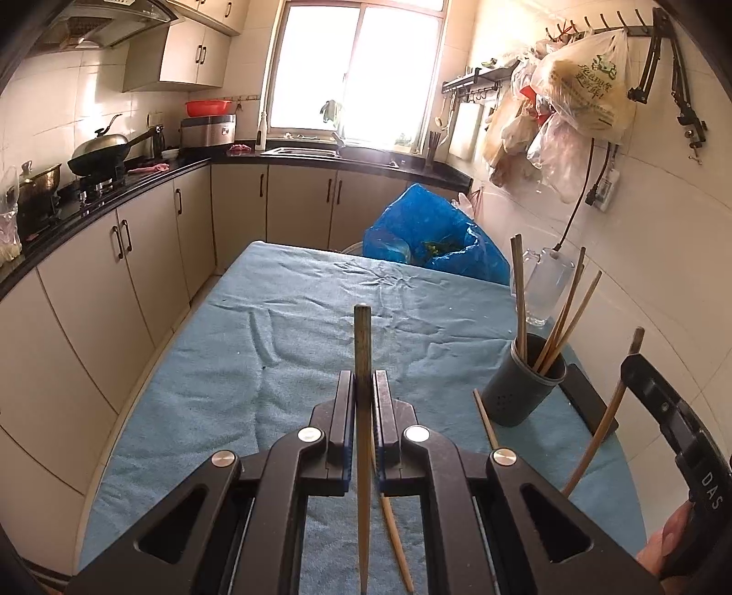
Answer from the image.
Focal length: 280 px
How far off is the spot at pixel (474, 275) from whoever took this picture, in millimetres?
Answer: 687
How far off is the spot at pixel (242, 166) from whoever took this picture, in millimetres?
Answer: 1281
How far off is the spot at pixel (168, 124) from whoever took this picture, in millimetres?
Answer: 1239
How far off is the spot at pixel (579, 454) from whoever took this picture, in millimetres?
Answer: 273
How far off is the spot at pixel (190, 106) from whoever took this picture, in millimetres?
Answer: 1196
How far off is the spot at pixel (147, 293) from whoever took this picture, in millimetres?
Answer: 949
